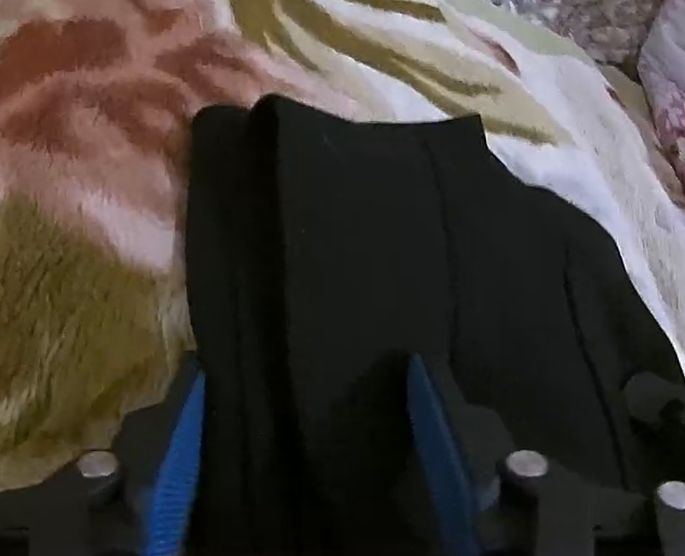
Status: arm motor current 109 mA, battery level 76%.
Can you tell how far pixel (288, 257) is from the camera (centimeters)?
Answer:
I'd say 13.1cm.
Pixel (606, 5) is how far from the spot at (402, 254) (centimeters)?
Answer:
52.1cm or so.
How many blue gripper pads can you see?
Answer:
There are two blue gripper pads.
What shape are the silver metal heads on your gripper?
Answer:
They are round.
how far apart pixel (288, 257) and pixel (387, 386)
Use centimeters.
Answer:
4.1cm
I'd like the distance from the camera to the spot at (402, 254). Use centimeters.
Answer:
15.1cm from the camera.
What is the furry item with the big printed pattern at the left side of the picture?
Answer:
Blanket
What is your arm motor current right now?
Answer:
109 mA
